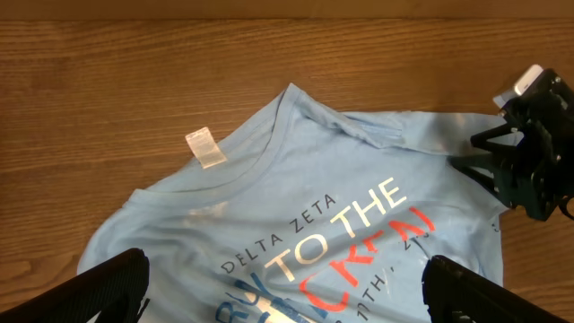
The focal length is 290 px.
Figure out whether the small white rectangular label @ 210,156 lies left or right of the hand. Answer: left
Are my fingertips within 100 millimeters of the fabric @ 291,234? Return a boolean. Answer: false
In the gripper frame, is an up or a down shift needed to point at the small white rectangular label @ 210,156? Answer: down
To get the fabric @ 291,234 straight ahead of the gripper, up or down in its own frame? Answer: down
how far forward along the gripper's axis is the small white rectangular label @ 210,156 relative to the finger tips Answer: about 22.0 centimeters
